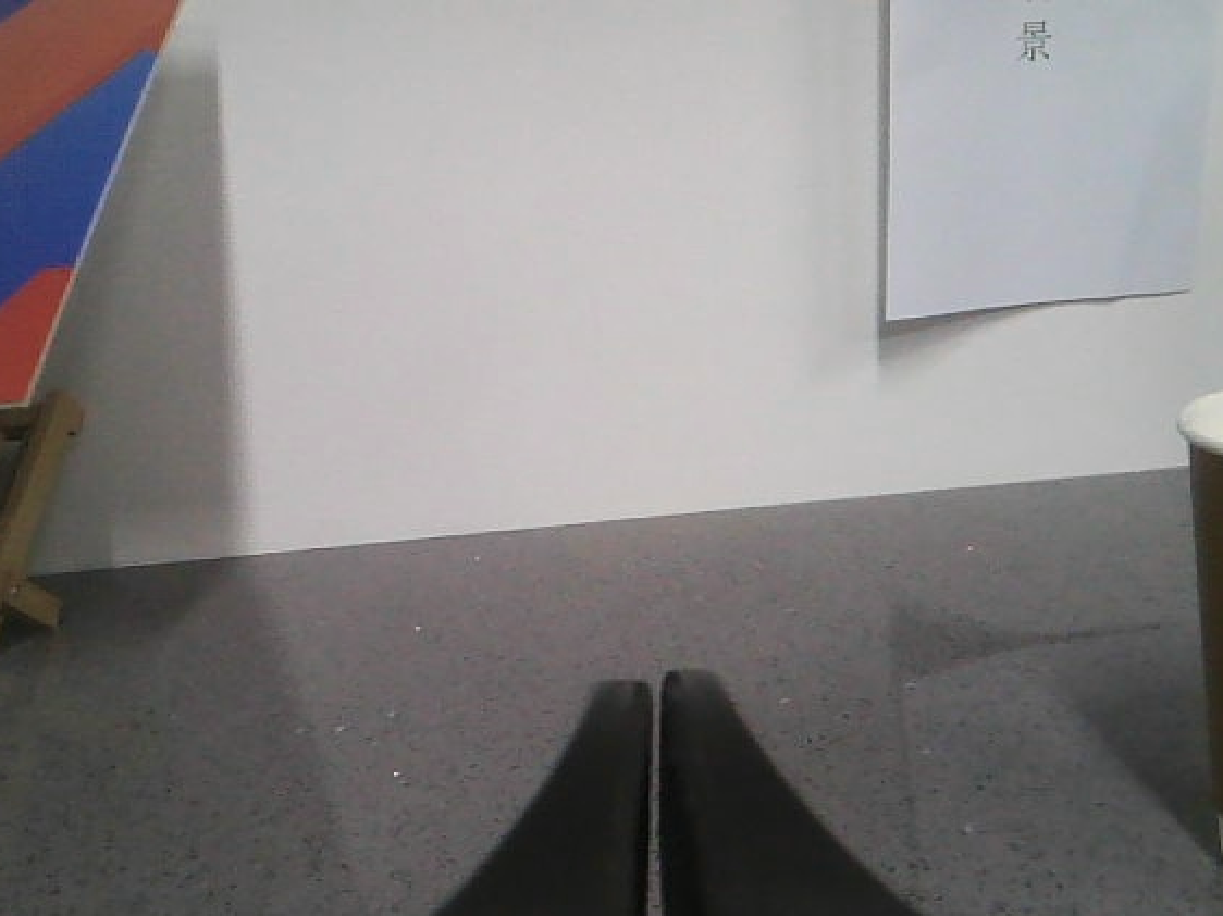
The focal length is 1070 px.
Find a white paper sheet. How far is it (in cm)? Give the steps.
Location: (1041, 153)
Opposite edges: (880, 163), (1200, 163)
Apparent size = 1200 - 880 = 320 px
Physical size ≈ 18.5 cm
Distance = focal length × physical size / apparent size = 1070 × 18.5 / 320 = 61.9 cm
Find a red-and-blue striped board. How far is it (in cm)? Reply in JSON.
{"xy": [53, 153], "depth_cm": 48.4}
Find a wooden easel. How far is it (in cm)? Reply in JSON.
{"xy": [18, 523], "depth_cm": 58.7}
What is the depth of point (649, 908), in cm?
30.2
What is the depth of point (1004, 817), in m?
0.342
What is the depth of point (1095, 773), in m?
0.362
